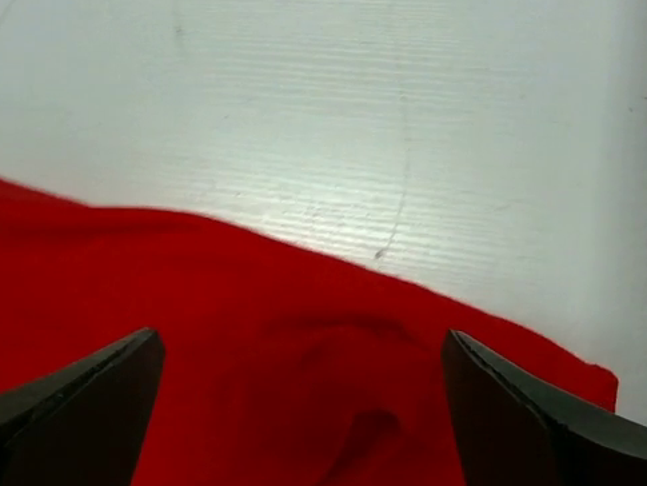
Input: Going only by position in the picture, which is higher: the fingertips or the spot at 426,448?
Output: the fingertips
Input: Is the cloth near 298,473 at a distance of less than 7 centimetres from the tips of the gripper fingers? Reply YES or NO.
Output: NO
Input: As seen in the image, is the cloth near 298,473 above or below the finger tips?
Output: below
